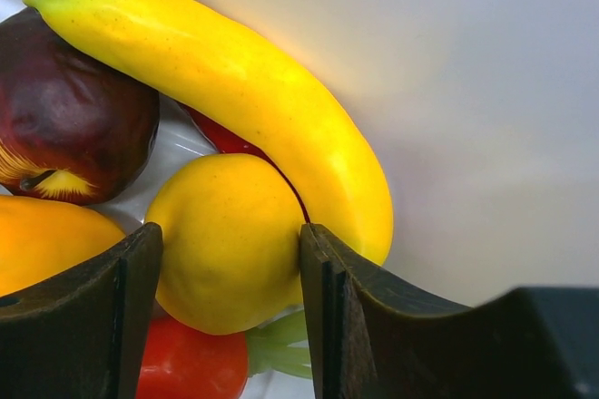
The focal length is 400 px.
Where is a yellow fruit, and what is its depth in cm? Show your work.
Position in the image: (227, 212)
Opposite edges: (216, 155), (240, 330)
Size in the image = √((240 - 216)² + (330 - 155)²) = 177 px
True size ≈ 6.7 cm
Distance = focal length × true size / size in the image = 400 × 6.7 / 177 = 15.1 cm
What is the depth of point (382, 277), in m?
0.09
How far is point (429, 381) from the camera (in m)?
0.06
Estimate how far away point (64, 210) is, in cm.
14.3
